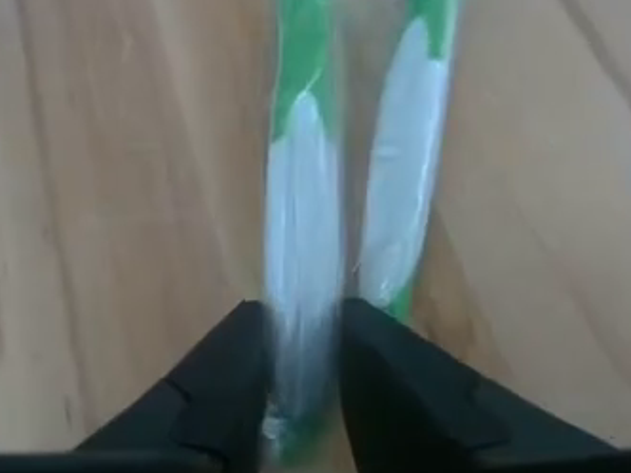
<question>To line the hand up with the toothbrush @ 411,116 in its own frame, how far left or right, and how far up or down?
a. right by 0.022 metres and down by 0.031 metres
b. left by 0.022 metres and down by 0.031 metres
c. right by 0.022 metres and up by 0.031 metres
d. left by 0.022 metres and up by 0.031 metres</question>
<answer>c</answer>
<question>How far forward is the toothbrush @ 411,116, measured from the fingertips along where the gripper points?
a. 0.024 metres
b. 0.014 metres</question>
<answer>a</answer>
